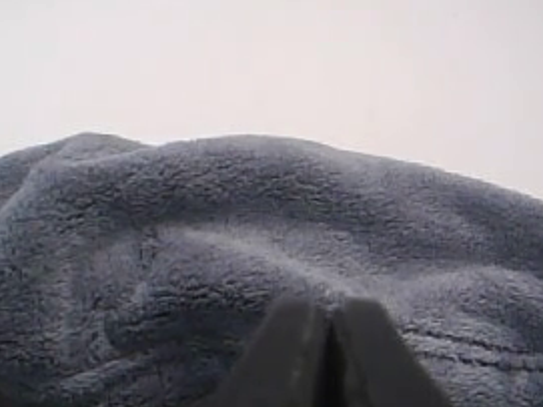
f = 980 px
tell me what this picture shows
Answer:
a rumpled, fluffy grey-blue cloth lies against a plain pale background, with blurry dark gripper fingers at the bottom.
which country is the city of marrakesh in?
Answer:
morocco
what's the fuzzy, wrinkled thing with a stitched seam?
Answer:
a grey-blue plush cloth
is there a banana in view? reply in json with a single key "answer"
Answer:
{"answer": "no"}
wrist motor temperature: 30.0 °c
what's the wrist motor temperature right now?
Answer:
the wrist motor is at 30.0 °c.
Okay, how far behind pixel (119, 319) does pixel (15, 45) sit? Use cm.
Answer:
27.9 cm
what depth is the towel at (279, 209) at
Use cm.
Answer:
26.5 cm
